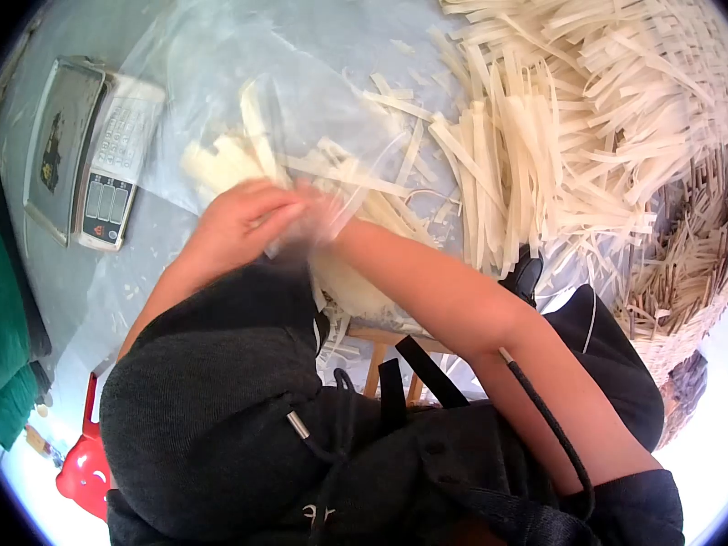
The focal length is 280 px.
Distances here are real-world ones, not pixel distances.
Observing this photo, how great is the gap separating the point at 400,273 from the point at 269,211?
0.456 ft

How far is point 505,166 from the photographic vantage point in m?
0.432

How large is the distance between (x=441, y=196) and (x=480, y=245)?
12.2cm

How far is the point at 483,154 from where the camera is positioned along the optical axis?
0.417 metres

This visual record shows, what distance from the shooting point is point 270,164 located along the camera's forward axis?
31.1cm

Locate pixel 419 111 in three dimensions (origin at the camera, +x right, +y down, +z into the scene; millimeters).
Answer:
(89, -265, 397)

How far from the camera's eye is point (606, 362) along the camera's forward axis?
0.974ft

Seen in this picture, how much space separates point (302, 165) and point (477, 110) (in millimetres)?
296

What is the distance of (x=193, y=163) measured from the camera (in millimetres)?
303

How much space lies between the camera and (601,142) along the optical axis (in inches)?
13.85

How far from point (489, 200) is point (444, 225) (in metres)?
0.099

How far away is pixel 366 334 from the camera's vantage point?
1.867ft

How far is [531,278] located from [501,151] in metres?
0.280

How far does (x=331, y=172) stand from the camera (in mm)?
400

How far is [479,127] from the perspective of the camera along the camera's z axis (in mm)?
387

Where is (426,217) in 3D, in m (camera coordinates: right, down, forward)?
(0.113, -0.100, 0.493)

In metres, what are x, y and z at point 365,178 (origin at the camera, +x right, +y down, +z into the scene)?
(0.002, -0.145, 0.414)
